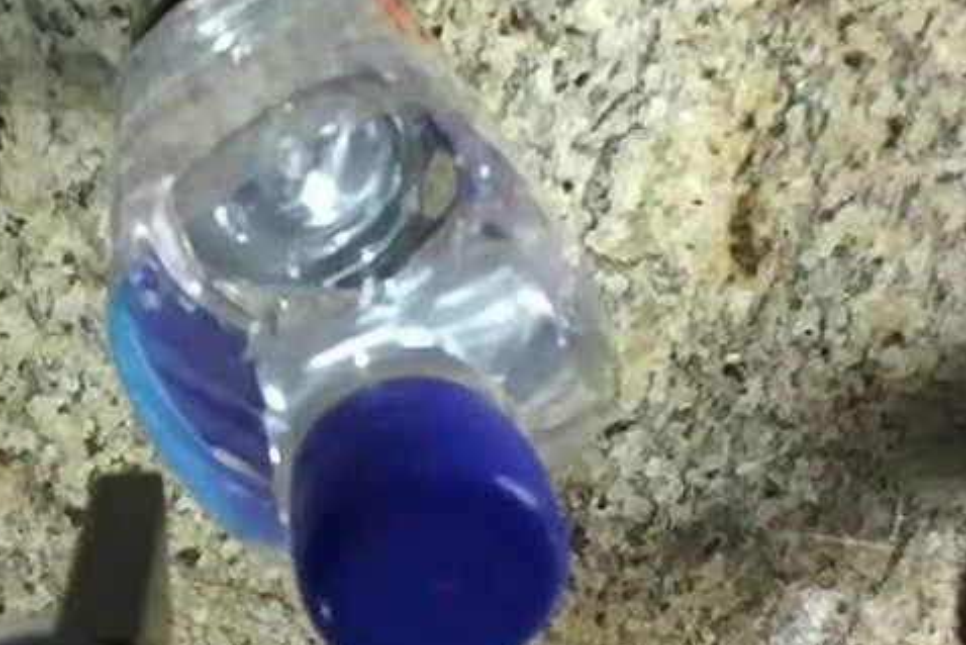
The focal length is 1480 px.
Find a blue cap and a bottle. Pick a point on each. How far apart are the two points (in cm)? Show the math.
Blue cap: pixel (429, 532), depth ≈ 15.8 cm
Bottle: pixel (358, 316), depth ≈ 19.0 cm
Gap across the image ≈ 2.5 cm
Depth gap = 19.0 − 15.8 = 3.2 cm
Straight-line distance = √(gap across the image² + depth gap²) = √(2.5² + 3.2²) = 4.1 cm
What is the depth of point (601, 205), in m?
0.471
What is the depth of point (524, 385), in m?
0.191
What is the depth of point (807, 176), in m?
0.473
